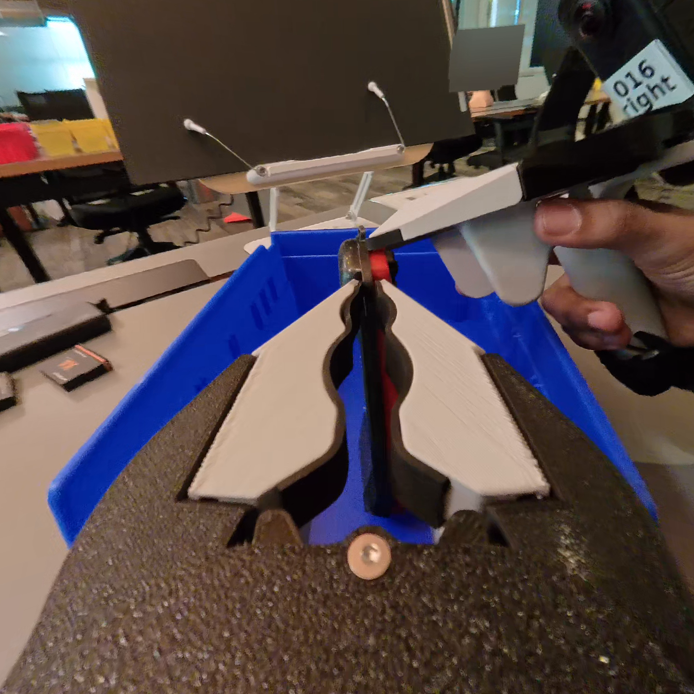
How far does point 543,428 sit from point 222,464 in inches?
2.50

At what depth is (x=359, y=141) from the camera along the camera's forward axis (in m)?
0.471

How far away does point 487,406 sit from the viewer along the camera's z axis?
8.0 centimetres

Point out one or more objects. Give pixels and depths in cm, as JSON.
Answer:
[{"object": "grey table", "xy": [3, 452], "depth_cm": 31.0}, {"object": "white stand", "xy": [326, 166], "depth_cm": 44.9}]

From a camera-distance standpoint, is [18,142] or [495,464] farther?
[18,142]

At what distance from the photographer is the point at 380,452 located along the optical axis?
0.179 m

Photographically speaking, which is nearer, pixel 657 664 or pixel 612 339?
pixel 657 664

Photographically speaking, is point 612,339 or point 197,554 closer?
point 197,554

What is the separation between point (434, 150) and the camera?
276.4cm

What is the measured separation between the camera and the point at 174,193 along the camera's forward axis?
2002mm

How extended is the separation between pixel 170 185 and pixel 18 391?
2212mm

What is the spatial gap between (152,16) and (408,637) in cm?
55.7

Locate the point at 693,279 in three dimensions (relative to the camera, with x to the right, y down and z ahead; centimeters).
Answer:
(15.2, -3.0, 14.9)

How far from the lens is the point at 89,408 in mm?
340

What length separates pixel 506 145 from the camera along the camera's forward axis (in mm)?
2239

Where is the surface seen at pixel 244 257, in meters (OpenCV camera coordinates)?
(-0.159, -0.146, 0.592)

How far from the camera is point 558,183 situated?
13.4 cm

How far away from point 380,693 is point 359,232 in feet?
0.526
